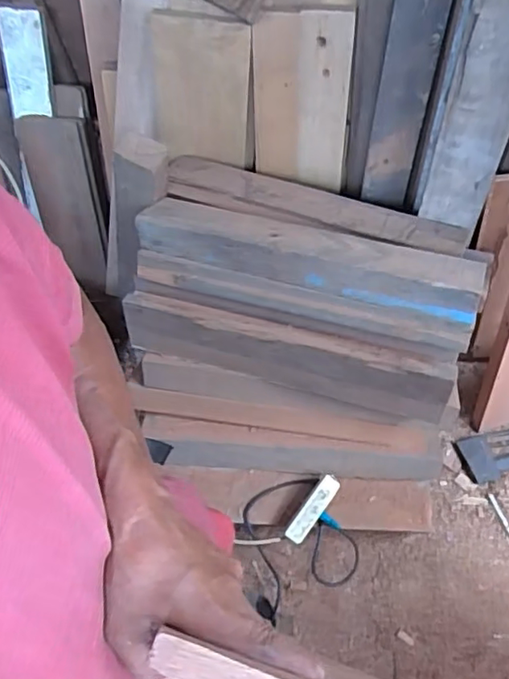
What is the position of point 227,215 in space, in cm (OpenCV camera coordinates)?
(-5.3, -25.0, 116.6)

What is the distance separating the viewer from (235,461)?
1.278m

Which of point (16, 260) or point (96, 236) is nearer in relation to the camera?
point (16, 260)

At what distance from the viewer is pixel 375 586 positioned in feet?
4.332

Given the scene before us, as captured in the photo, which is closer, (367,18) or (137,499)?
(137,499)

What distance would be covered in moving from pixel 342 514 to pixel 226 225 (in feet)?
2.173

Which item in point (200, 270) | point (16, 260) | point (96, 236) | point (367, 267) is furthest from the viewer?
point (96, 236)

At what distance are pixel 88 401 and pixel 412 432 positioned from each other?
3.112 ft

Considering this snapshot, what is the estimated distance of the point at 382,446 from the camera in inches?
49.28

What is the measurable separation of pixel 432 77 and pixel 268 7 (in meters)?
0.334

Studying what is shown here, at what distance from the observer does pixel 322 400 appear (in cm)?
119.8

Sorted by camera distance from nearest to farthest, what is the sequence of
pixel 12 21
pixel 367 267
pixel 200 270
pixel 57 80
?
pixel 367 267
pixel 200 270
pixel 12 21
pixel 57 80

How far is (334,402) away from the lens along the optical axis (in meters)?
1.195

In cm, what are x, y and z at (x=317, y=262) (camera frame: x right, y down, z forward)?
(11.3, -13.8, 103.7)

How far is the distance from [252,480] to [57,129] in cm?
97.6

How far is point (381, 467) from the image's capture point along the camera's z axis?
126.5 centimetres

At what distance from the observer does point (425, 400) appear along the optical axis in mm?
1093

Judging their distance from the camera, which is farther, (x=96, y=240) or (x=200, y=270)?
(x=96, y=240)

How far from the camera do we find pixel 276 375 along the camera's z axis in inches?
46.35

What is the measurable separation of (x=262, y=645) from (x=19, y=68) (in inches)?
54.05

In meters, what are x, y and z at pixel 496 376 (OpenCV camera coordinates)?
(0.534, 0.083, 1.257)

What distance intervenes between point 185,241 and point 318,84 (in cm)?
41.7

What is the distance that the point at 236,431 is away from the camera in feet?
4.204
